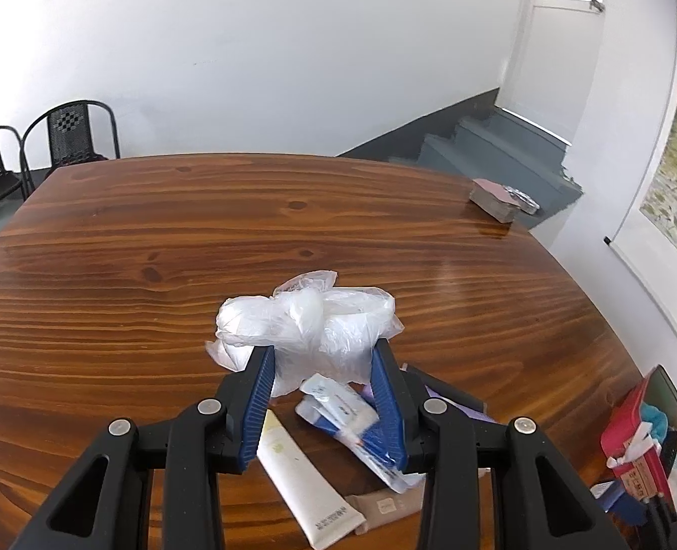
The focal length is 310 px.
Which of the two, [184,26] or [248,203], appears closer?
[248,203]

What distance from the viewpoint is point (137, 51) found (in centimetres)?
105.4

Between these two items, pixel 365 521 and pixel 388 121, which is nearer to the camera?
pixel 365 521

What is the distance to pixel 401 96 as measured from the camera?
1.59 m

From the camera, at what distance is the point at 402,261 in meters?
0.38

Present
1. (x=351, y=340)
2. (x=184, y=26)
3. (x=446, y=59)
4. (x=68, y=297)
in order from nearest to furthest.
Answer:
(x=351, y=340) → (x=68, y=297) → (x=184, y=26) → (x=446, y=59)

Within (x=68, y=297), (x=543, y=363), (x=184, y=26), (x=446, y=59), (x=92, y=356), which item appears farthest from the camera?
(x=446, y=59)

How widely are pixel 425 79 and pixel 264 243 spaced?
5.724 feet

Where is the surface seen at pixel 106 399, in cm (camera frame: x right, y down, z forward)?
(-17.3, 9.7, 17.1)

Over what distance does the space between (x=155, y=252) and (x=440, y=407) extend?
328 mm

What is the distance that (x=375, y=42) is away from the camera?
133.7 cm

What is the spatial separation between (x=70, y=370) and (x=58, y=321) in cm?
6.3

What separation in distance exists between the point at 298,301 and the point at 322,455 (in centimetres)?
13.2

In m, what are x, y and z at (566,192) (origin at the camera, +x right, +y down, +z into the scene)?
(1.068, -0.372, 1.110)

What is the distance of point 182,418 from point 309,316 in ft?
0.20

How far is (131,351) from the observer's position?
0.21 meters

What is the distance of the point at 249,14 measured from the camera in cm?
110.8

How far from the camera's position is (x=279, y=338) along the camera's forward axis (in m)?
0.11

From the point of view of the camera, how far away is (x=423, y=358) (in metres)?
0.27

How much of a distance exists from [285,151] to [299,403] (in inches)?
67.66

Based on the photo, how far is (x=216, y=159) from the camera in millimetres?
514

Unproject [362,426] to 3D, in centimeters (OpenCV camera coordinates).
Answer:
(1.6, 9.8, 18.3)

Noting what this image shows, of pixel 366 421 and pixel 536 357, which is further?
pixel 536 357
